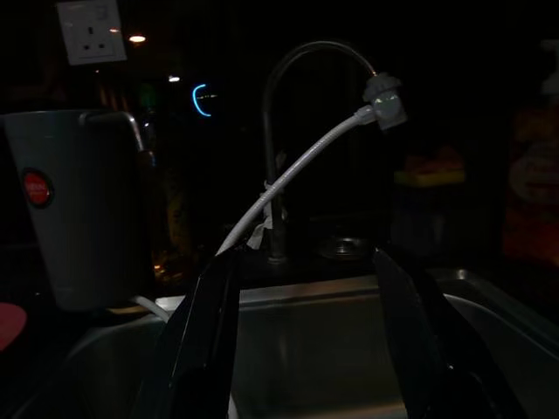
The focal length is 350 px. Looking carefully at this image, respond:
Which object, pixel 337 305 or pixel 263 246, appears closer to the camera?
pixel 337 305

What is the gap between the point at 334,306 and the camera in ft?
1.490

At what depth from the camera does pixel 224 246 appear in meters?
0.371

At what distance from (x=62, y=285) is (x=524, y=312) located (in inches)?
20.55

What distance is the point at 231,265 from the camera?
94mm

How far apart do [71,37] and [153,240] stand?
0.299m

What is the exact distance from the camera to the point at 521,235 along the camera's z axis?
454mm

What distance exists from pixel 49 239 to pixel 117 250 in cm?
7.3

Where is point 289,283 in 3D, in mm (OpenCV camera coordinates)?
(11, 109, 465)

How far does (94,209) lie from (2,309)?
160 mm

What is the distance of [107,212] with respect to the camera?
16.17 inches

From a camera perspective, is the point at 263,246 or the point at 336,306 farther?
the point at 263,246

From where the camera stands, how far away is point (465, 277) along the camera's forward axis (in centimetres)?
46.3

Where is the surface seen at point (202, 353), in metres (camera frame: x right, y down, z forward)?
(-0.015, 0.029, 0.066)

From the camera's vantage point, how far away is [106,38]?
1.596ft

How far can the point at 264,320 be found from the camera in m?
0.449

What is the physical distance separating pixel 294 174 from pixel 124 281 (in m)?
0.252

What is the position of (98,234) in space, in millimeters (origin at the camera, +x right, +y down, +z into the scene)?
(-211, 40, 409)

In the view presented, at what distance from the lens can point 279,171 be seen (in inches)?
21.87

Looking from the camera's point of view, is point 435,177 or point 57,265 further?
point 435,177

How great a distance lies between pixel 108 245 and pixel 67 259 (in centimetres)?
4.6
